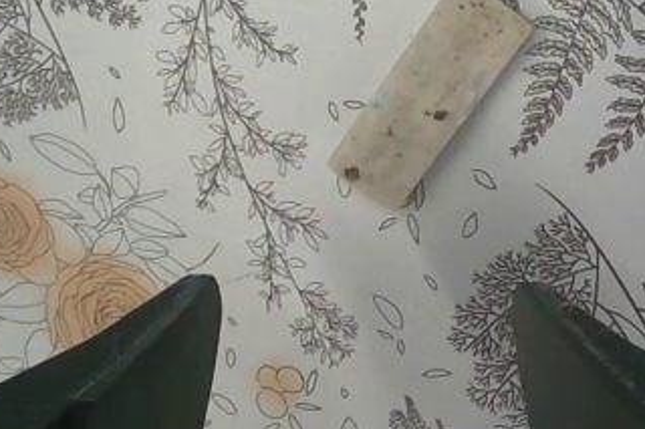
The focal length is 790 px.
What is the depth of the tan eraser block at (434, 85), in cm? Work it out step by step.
Real size ≈ 5.3 cm
Opposite edges: (358, 188), (497, 1)
Size in the image = sqrt((497 - 358)^2 + (188 - 1)^2) = 233 px
Depth = focal length * real size / size in the image = 790 * 5.3 / 233 = 18.0 cm
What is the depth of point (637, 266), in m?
0.190
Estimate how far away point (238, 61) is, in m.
0.197
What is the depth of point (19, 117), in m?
0.214
